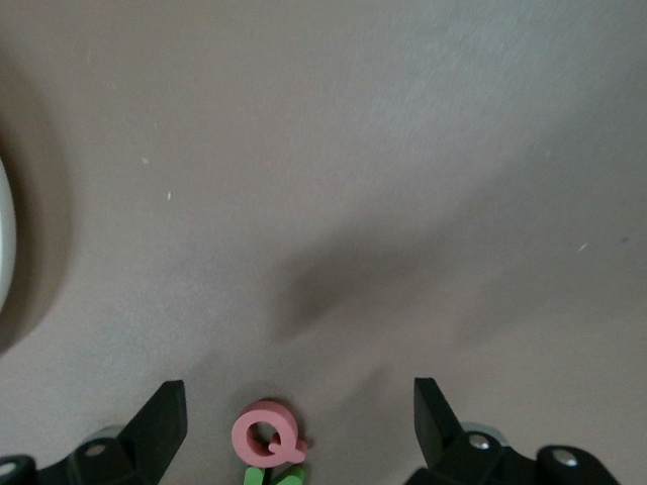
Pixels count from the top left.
<question>Tell me how far into the scene point x=65, y=438 sits, measured from the camera. Tell me briefly.</question>
<answer>Approximately 21.1 cm.</answer>
<question>distance camera point x=133, y=313
Tell me briefly.</question>
<answer>Maybe 19.8 cm.</answer>
<question>Point x=434, y=114 or point x=308, y=435: which one is nearer the camera? Tell me briefly.</question>
<answer>point x=434, y=114</answer>
<question>Say the depth of point x=538, y=352. Tell me briefly.</question>
<answer>It's 18.3 cm away.</answer>
<question>Looking at this photo, what's the depth of point x=575, y=335? Tell me briefly.</question>
<answer>Around 18.1 cm.</answer>
